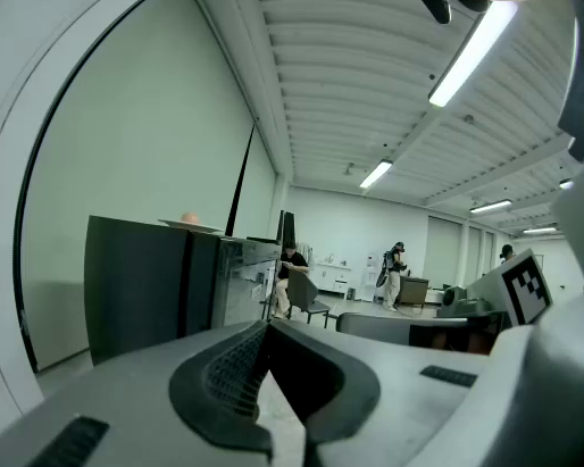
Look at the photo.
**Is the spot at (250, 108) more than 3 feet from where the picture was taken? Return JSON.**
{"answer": true}

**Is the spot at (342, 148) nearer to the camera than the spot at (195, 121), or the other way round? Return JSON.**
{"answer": "spot at (195, 121)"}

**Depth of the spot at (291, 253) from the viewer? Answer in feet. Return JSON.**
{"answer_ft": 9.3}

